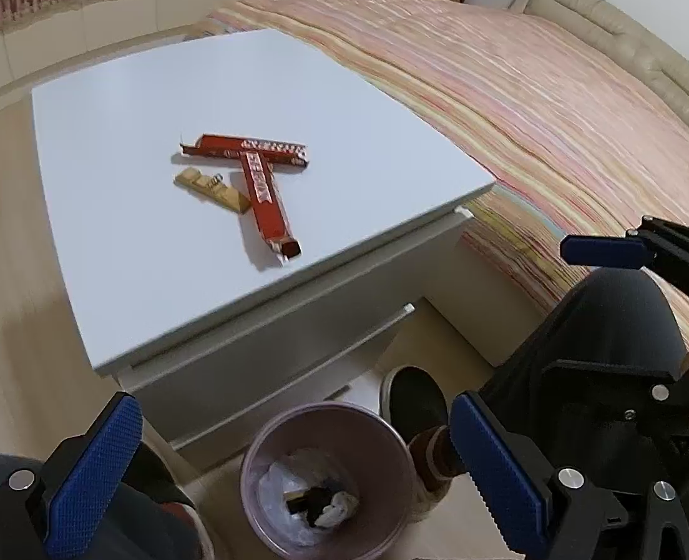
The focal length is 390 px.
farther from camera: the spot at 377,210 than the spot at 195,7?
(1) No
(2) Yes
(1)
distance from camera to the spot at 470,95?
(1) 63.2cm
(2) 113.9cm
(3) 35.1cm
(1)
Estimate how far the spot at 165,261 lies from the spot at 622,230 in the physical scene.
(1) 63.7cm
(2) 35.7cm
(1)
i need the depth for the spot at 165,261
(1) 43.5cm
(2) 20.3cm
(2)
Please tell me the depth of the spot at 622,230 as seen from the camera.
(1) 25.0cm
(2) 201.6cm
(3) 100.5cm
(4) 50.1cm
(4)
Depth of the spot at 439,380 from the viewer?
(1) 71.4cm
(2) 35.7cm
(1)
From the spot at 470,95, how far is the spot at 377,210?
(1) 102.7cm
(2) 51.7cm
(3) 26.0cm
(2)
